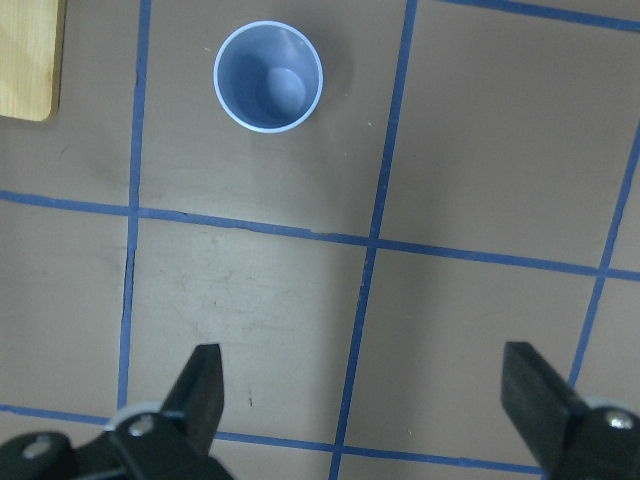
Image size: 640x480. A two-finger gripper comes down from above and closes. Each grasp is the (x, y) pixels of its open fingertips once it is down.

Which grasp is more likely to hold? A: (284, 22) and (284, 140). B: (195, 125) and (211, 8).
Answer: A

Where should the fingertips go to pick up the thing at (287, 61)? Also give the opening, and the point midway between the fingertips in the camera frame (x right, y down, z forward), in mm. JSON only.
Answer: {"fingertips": [[230, 122], [315, 41]], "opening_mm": 90, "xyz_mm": [-43, -121, 363]}

